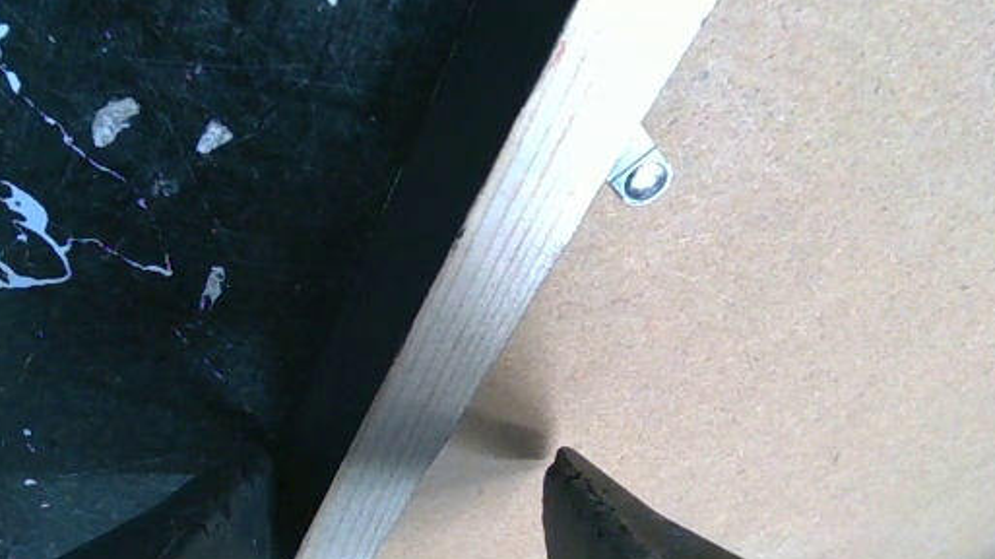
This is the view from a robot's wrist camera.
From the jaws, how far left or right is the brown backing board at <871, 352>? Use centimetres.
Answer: 8.9 cm right
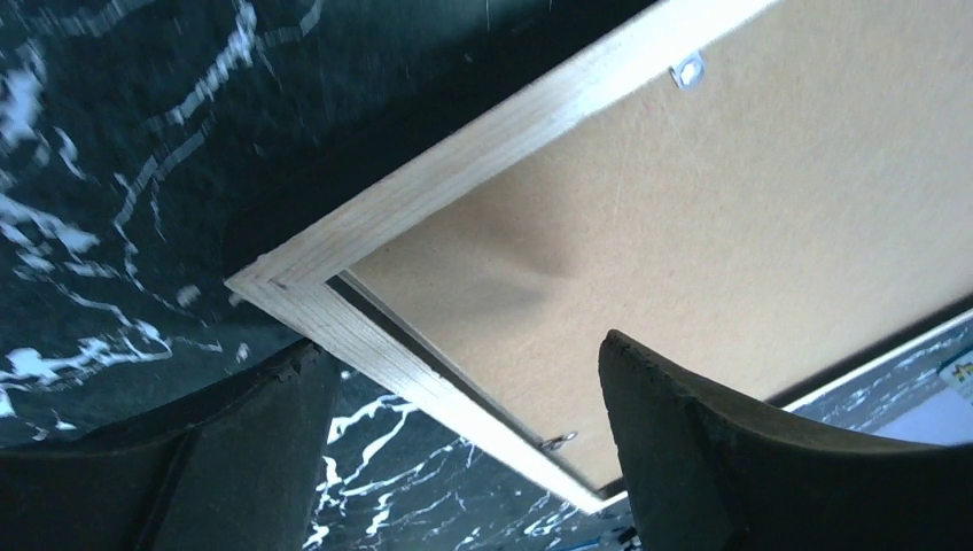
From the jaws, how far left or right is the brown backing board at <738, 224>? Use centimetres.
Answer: 9.7 cm right
